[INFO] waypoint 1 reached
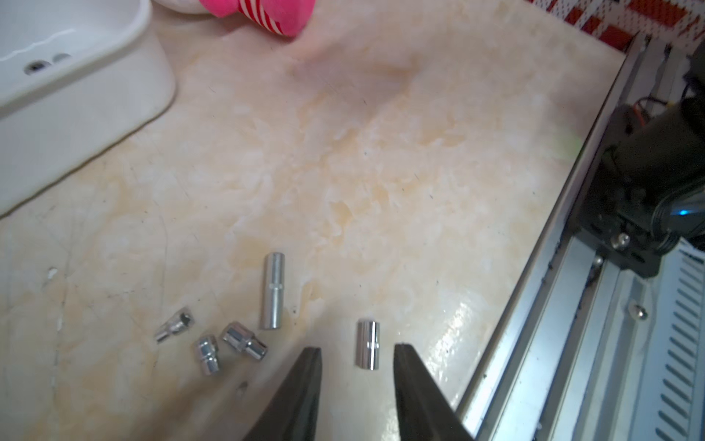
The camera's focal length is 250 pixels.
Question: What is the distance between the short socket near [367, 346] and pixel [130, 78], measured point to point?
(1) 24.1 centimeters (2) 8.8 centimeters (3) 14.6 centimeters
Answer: (1)

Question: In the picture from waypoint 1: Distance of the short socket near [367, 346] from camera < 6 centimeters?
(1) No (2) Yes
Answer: (1)

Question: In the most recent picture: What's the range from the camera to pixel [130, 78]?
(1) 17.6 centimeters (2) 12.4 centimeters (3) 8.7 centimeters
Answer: (1)

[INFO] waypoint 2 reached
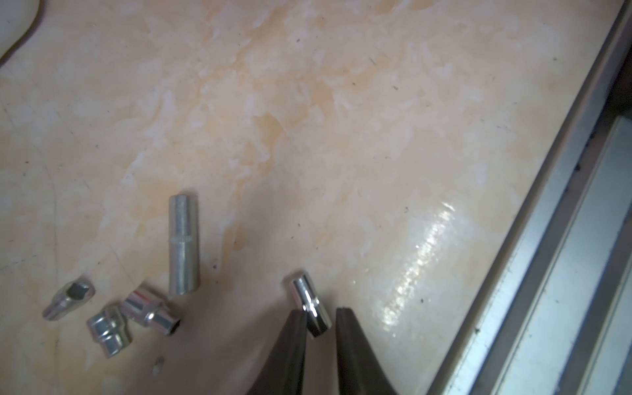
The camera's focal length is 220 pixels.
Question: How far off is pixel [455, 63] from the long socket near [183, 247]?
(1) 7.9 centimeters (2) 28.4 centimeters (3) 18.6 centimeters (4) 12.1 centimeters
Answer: (3)

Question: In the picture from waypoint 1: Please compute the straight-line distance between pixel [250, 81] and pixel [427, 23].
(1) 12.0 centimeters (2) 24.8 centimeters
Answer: (2)

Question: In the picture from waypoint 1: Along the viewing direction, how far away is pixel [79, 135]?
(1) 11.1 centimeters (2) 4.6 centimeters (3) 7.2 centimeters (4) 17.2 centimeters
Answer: (4)

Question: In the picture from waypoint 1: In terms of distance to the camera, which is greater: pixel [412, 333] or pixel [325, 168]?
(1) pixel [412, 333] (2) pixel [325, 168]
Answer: (2)

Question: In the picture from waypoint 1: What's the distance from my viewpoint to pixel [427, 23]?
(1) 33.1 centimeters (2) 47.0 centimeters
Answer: (1)

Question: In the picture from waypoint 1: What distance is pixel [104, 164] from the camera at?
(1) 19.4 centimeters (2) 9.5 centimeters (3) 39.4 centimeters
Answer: (1)

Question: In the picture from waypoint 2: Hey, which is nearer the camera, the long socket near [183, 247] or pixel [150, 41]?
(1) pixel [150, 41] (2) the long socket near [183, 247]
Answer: (2)

